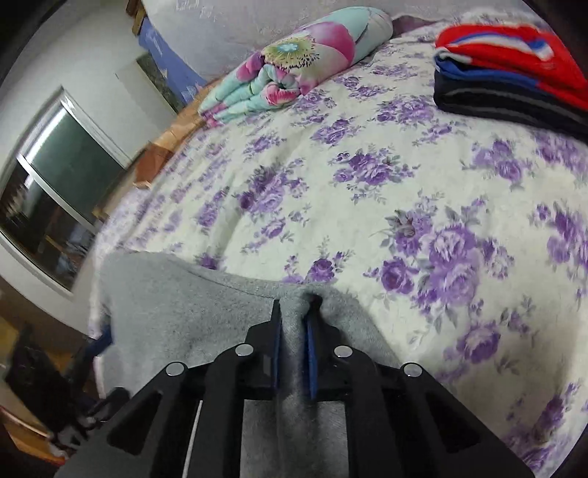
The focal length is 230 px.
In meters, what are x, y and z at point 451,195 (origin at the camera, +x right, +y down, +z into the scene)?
(0.095, -0.034, 0.112)

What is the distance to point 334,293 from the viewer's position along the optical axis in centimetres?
11.5

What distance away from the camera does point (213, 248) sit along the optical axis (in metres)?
0.20

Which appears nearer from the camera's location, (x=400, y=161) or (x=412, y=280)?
(x=412, y=280)

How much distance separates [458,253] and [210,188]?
27.2cm

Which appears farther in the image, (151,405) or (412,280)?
(412,280)

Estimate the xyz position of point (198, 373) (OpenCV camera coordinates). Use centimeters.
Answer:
(-3.5, 4.5, 6.8)

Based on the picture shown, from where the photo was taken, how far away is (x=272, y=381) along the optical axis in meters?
0.07

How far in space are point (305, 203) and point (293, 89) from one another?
0.24 meters

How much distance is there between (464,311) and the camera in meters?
0.08

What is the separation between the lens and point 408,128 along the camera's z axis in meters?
0.16

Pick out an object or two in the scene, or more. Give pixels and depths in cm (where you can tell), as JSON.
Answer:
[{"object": "grey pants", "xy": [183, 305], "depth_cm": 13.9}, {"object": "window", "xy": [55, 191]}]

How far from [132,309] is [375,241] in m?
0.20

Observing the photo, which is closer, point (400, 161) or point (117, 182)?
point (400, 161)

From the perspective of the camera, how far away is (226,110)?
43.4 centimetres

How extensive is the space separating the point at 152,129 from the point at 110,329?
1617 millimetres

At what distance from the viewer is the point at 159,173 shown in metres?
0.54

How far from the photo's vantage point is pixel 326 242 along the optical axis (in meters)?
0.14
